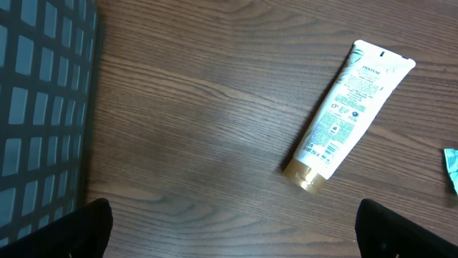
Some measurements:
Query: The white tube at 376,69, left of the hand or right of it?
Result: From what I can see, right.
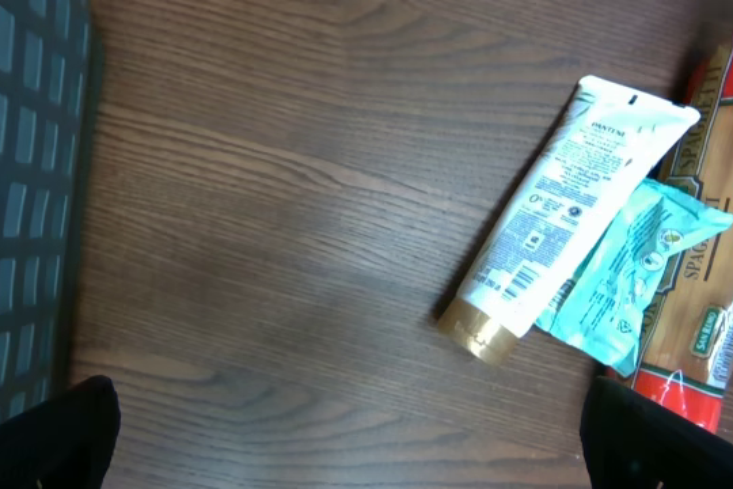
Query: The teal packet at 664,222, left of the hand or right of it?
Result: From what I can see, right.
